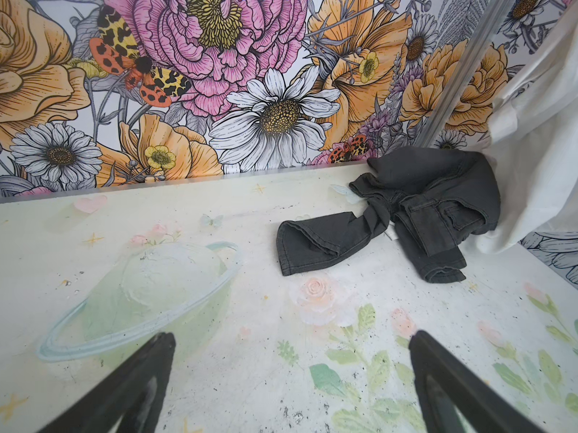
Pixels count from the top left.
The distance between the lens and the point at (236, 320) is 14.4 in.
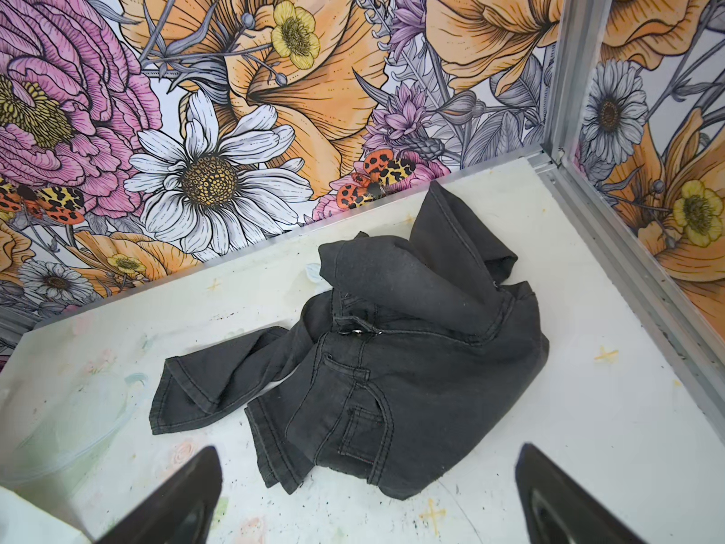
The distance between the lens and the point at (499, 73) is 17.7 in.
